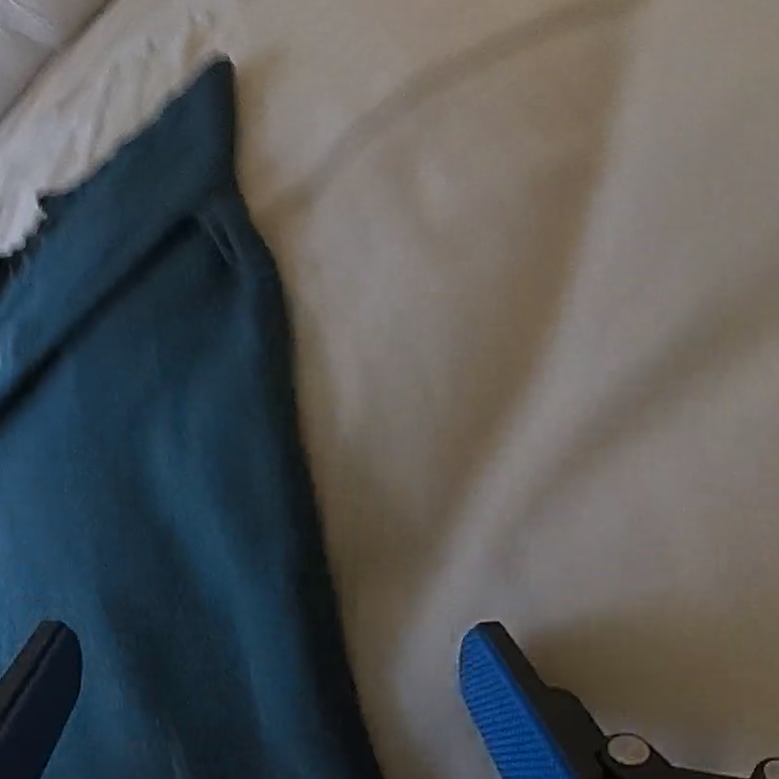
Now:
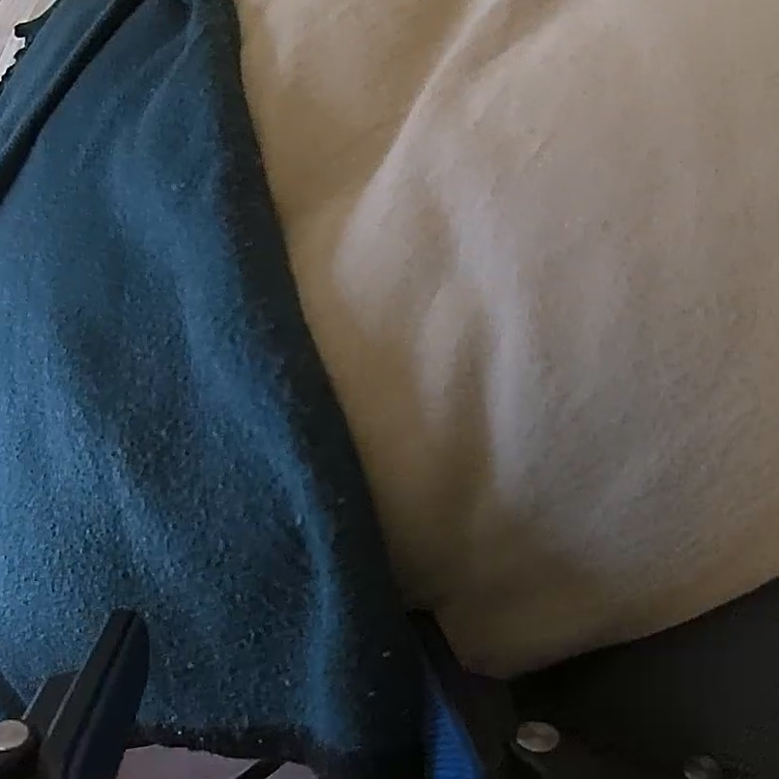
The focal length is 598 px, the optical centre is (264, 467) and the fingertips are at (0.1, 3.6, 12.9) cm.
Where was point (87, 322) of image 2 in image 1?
[137, 612]
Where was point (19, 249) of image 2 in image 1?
[52, 490]
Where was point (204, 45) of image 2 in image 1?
[258, 355]
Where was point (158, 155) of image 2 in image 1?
[208, 465]
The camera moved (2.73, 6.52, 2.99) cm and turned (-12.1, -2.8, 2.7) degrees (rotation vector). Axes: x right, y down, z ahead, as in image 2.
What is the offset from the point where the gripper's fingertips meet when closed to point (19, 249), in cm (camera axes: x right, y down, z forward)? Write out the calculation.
Match in image 1: (52, 490)
Lens distortion: too large to triangulate
Estimated depth ≈ 28.2 cm
Right of the camera ≈ -12.9 cm
Down from the camera ≈ -11.5 cm
From the fingertips = (right, down, depth) - fingertips = (-12.9, -11.5, 28.2) - (0.1, 3.6, 12.9) = (-13.0, -15.1, 15.3) cm
Is that point where the fingertips would close? no
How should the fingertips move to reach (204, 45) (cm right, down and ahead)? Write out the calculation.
Match in image 1: (258, 355)
Lens distortion: too large to triangulate
Estimated depth ≈ 17.2 cm
Right of the camera ≈ -2.1 cm
Down from the camera ≈ -15.0 cm
From the fingertips = (right, down, depth) - fingertips = (-2.1, -15.0, 17.2) - (0.1, 3.6, 12.9) = (-2.2, -18.6, 4.3) cm
Is that point where the fingertips would close? no
